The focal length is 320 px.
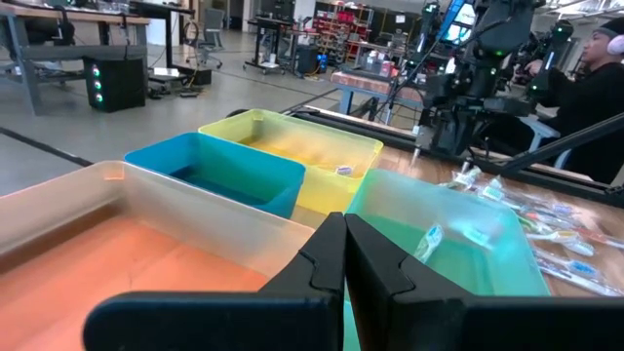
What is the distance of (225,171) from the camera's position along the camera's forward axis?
46.8cm

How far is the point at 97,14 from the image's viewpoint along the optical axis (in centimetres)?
300.3

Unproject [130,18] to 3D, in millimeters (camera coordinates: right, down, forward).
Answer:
(-1907, -1664, 3236)

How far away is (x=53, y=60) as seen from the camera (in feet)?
10.032

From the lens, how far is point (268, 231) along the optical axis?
12.29 inches

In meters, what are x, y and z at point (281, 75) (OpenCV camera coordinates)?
(-0.556, -1.736, 5.315)

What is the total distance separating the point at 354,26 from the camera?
4551mm

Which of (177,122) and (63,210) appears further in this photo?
(177,122)

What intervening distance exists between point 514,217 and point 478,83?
22.0 centimetres

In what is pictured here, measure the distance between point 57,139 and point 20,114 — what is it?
2.634 feet

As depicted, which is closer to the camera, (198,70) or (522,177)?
(522,177)

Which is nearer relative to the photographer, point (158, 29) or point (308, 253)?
point (308, 253)

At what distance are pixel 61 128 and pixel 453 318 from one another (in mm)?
3704

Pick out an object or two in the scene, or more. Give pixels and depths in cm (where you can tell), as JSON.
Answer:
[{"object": "turquoise bin", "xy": [474, 266], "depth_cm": 39.3}, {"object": "person", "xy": [595, 67]}]

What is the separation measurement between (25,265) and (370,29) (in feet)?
15.494

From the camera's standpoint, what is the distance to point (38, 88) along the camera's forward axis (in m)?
3.108

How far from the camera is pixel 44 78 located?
342.6cm

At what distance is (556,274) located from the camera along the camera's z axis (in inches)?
15.60
